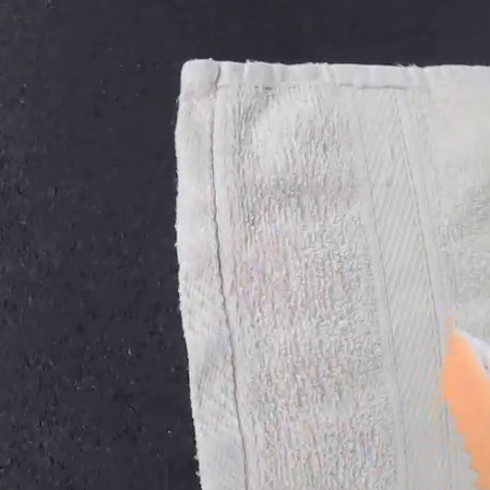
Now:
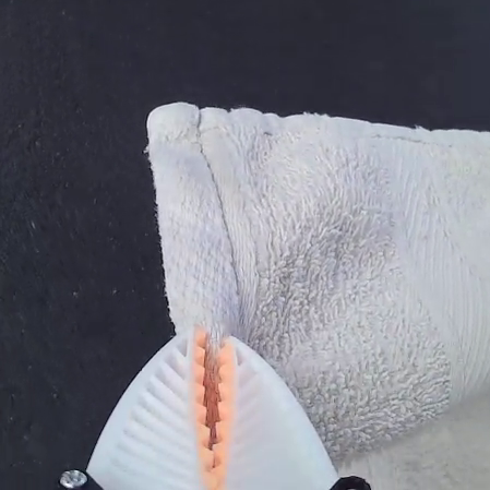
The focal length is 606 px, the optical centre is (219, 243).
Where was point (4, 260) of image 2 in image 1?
[95, 383]
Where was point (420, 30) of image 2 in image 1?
out of view
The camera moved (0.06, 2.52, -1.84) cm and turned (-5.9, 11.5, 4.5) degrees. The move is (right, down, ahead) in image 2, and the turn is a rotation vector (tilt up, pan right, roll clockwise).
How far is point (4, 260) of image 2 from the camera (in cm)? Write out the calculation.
In image 1: (95, 383)
Lens distortion: too large to triangulate
Depth by eye ≈ 19.8 cm
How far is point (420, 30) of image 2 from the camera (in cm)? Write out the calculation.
In image 1: out of view, so can't triangulate
Depth by eye ≈ 25.5 cm
